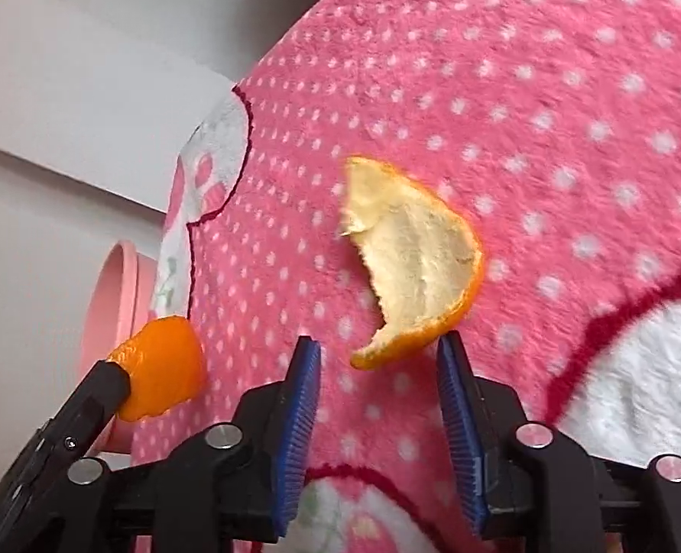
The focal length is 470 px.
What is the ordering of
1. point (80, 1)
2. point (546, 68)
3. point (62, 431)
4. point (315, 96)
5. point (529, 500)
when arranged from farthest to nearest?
point (80, 1) > point (315, 96) > point (62, 431) > point (546, 68) > point (529, 500)

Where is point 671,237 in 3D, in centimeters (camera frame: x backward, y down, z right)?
(-8.8, -0.7, 7.5)

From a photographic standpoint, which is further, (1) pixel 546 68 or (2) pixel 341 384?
(2) pixel 341 384

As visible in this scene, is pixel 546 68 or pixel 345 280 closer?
pixel 546 68

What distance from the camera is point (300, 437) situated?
0.095 metres

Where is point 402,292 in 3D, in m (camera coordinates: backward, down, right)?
(-0.150, 0.005, 0.020)

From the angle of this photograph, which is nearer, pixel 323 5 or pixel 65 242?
pixel 323 5

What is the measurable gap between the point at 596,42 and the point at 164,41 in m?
1.050

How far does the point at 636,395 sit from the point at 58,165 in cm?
85.4

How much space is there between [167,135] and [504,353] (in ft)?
2.646

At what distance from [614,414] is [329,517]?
10.8cm

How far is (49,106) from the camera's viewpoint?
2.161 ft

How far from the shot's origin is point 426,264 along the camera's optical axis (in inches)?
5.68

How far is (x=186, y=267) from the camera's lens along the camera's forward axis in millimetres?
343

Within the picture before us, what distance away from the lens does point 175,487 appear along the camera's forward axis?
7.1 centimetres

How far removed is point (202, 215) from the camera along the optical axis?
331 mm

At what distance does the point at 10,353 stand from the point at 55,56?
60.8 centimetres

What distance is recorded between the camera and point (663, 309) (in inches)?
3.44

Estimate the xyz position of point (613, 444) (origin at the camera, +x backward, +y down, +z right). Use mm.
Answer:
(-88, 40, 60)

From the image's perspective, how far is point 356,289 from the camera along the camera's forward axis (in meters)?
0.176

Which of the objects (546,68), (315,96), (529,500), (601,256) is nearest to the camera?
(529,500)

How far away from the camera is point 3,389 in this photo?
0.826 meters

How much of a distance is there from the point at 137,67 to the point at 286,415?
819 mm
